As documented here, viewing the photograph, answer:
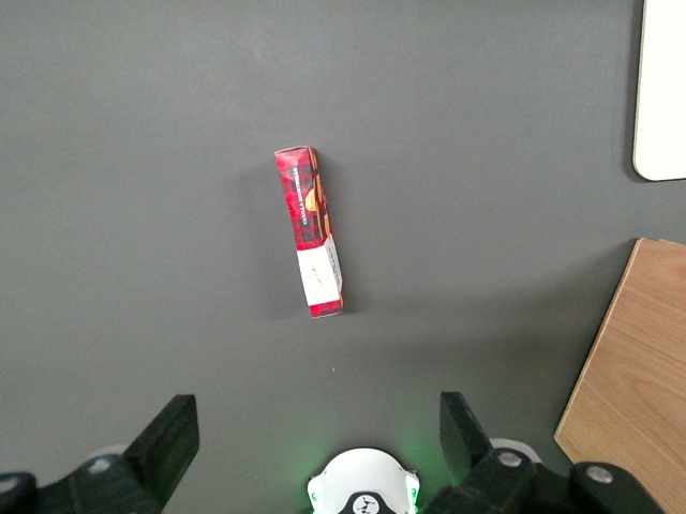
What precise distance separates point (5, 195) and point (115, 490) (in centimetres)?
68.3

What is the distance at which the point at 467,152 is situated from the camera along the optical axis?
587 millimetres

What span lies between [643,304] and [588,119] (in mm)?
269

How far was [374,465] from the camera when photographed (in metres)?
0.661

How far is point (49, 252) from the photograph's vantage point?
0.615 metres

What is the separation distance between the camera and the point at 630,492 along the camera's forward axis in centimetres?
9.0

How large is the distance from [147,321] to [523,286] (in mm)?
582

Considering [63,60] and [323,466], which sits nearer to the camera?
[63,60]

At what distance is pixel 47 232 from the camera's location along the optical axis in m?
0.608

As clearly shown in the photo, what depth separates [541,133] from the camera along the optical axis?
0.583m

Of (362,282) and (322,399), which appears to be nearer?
(362,282)

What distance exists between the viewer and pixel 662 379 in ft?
1.673

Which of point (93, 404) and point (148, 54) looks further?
point (93, 404)

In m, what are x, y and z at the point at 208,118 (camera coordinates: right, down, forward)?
(-0.190, -0.200, 0.573)

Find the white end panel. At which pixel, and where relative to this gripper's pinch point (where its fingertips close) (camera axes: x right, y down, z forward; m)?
(319,273), offset (-0.021, -0.038, 0.371)

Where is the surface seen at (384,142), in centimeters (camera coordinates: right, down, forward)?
(5.4, -16.8, 58.3)

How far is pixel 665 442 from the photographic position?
48.6cm

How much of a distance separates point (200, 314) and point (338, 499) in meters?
0.347
